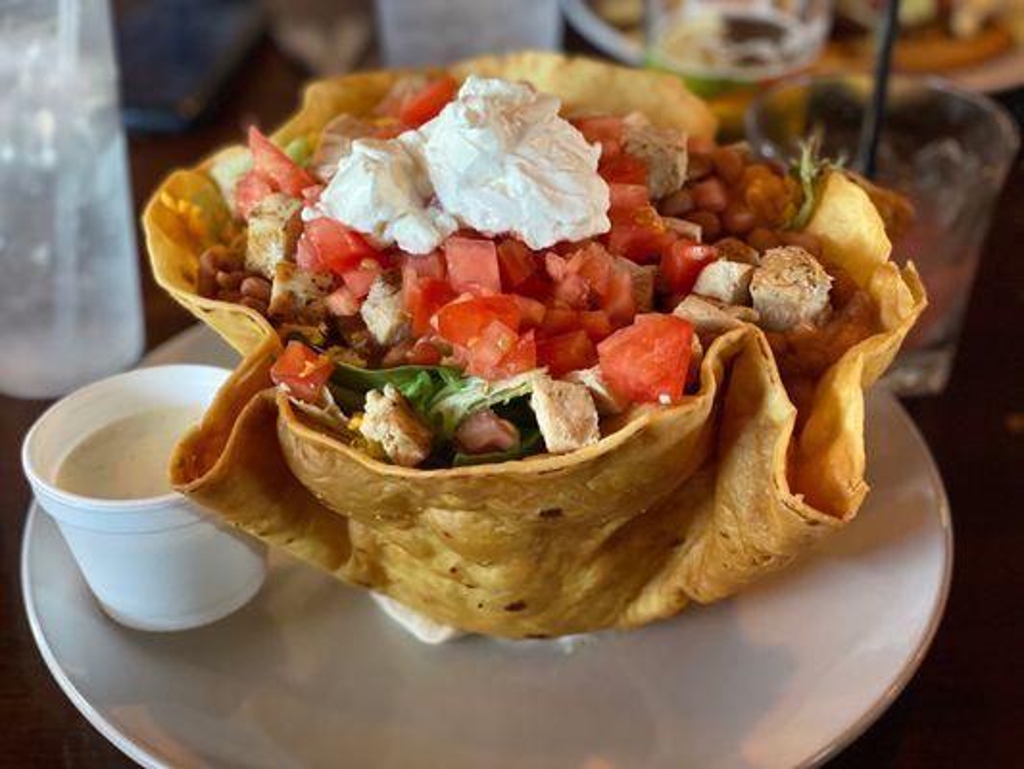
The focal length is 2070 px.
the grilled chicken cube @ (658, 154)–the white plastic cup @ (146, 531) distance:
7.1 inches
the fried tortilla bowl physical width:
7.0 inches
the diced tomato @ (648, 358) aperture needed:
0.9 inches
the grilled chicken cube @ (658, 154) maximum length:
1.0 inches
object width the white plastic cup:
2.6 inches
